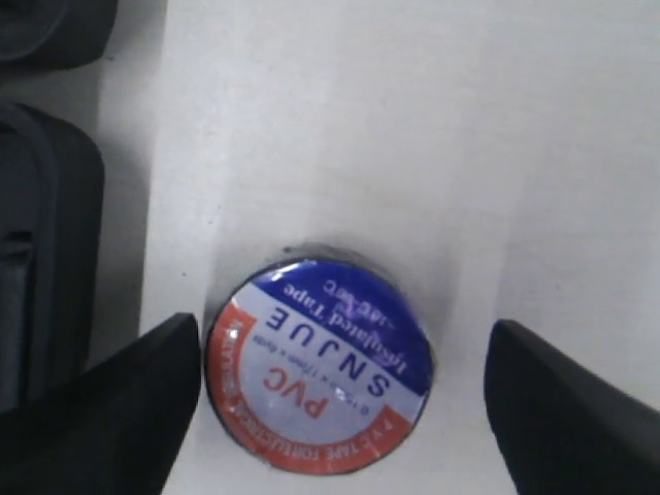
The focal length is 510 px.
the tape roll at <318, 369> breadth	5 cm
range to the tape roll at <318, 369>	12 cm
